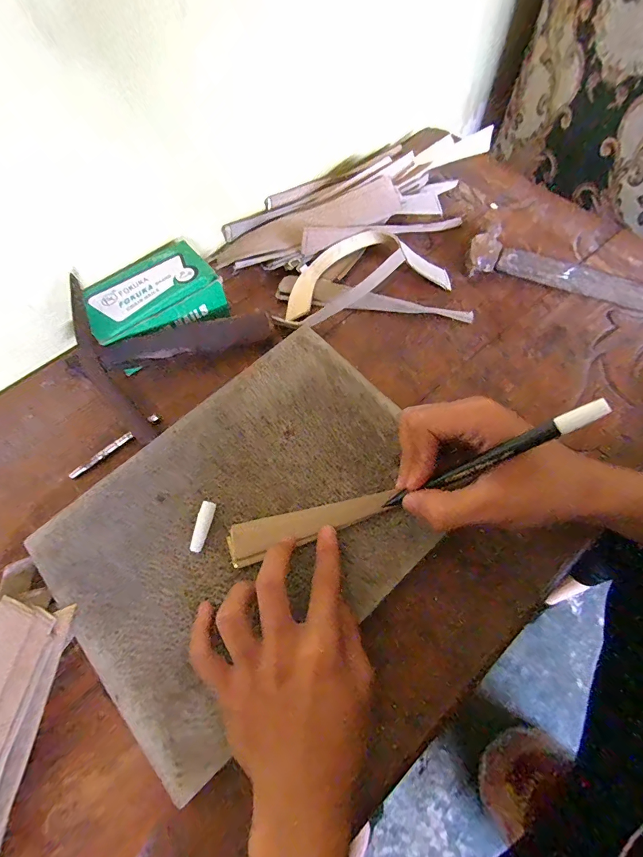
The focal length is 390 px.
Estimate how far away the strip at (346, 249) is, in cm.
40.2
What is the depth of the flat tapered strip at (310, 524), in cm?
29.2
